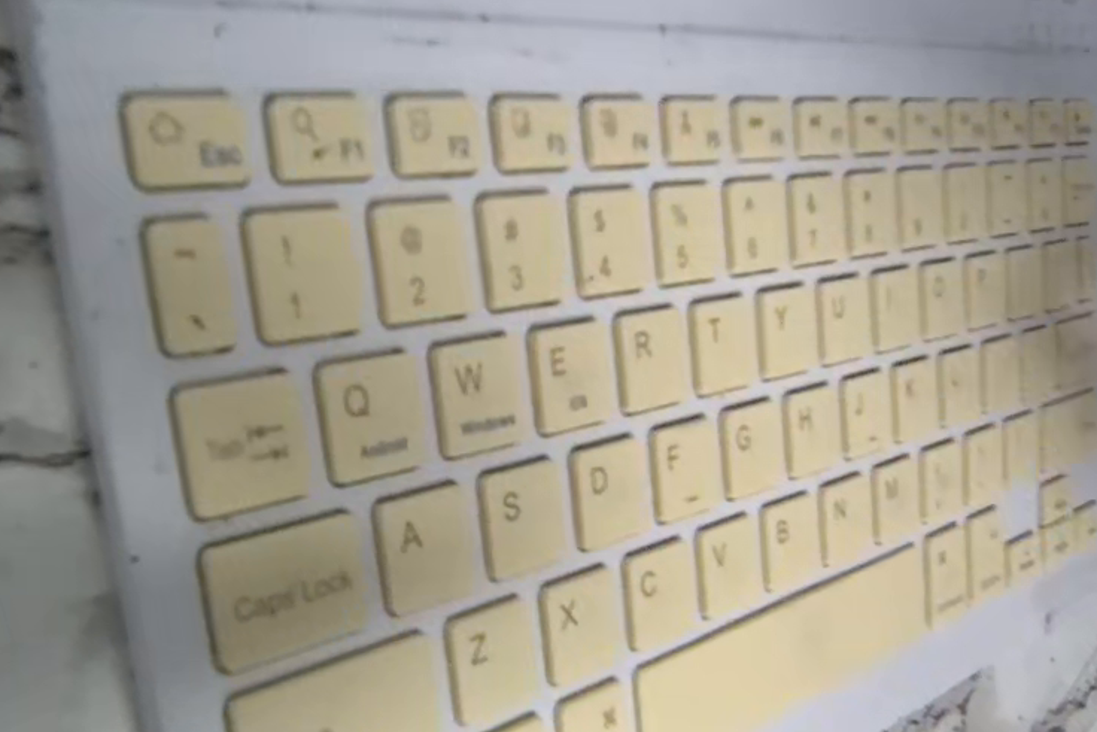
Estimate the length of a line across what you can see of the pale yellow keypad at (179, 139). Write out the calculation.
Real span ~ 1.4 cm
Endpoints: (123, 143), (247, 136)
Span in the image = sqrt((247 - 123)**2 + (143 - 136)**2) = 124 px
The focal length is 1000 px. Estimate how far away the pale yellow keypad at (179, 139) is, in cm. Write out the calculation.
Distance from the camera = focal length * real span / span in the image = 1000 * 1.4 / 124 = 11.3 cm
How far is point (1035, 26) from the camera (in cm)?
22.2
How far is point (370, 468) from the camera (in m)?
0.125
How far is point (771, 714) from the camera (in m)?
0.181
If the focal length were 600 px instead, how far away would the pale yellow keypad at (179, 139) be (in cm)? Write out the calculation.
Distance from the camera = focal length * real span / span in the image = 600 * 1.4 / 124 = 6.8 cm
